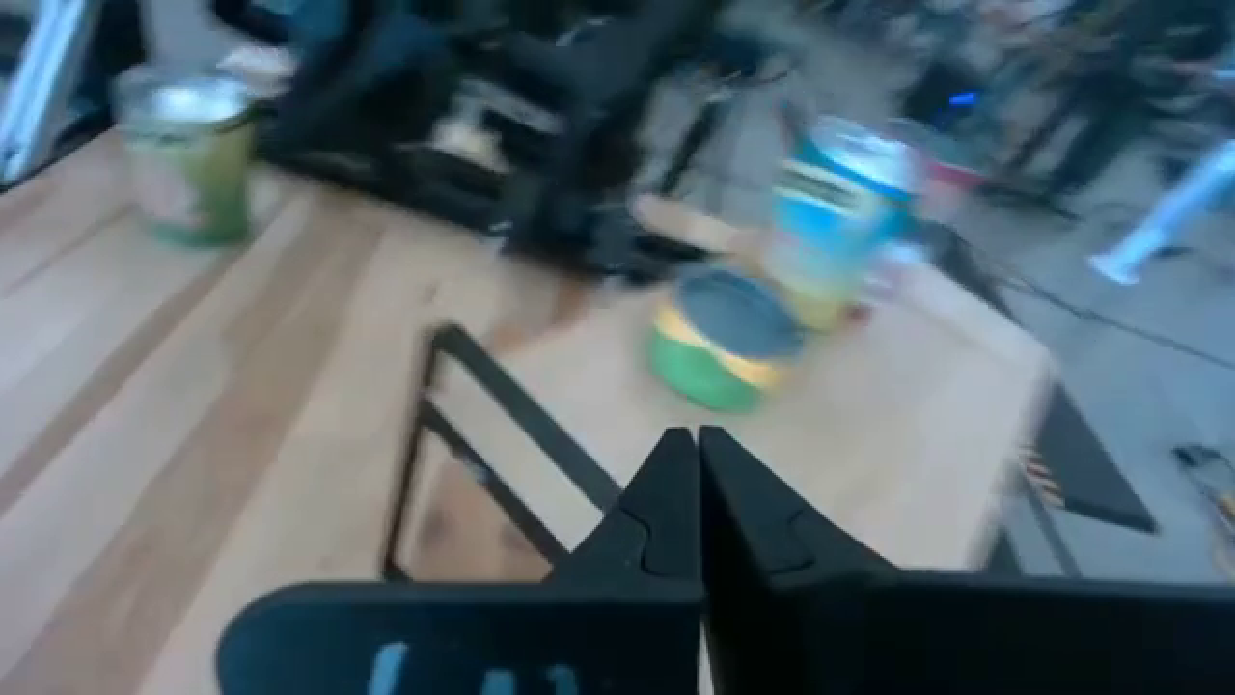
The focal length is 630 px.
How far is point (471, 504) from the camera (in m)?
0.37
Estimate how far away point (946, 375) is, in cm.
37.5
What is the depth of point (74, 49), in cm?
43.4
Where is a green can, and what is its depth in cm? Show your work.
Position in the image: (186, 114)
Endpoints: (184, 76), (184, 242)
Apparent size = 242 - 76 = 166 px
Real size ≈ 10.6 cm
Distance = focal length × real size / apparent size = 630 × 10.6 / 166 = 40.2 cm
